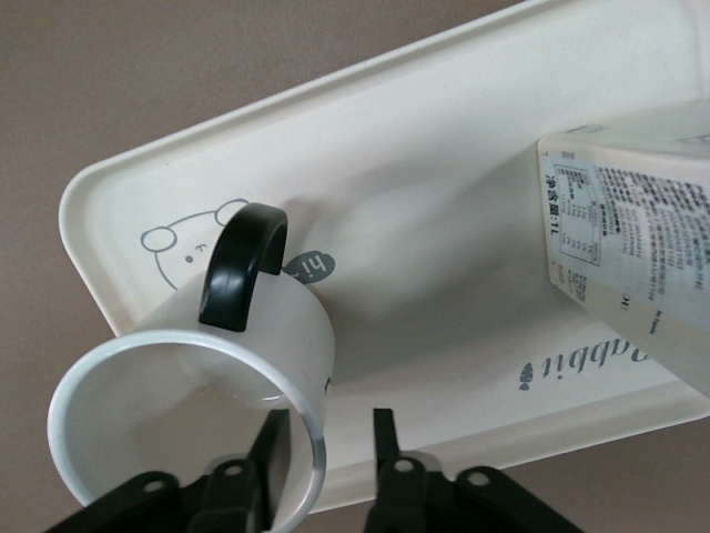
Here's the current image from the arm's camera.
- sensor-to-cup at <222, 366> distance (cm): 22.9
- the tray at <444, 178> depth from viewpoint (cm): 20.0
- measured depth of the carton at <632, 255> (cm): 14.9
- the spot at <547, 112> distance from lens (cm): 19.0
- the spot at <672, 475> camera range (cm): 25.5
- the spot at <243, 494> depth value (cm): 10.3
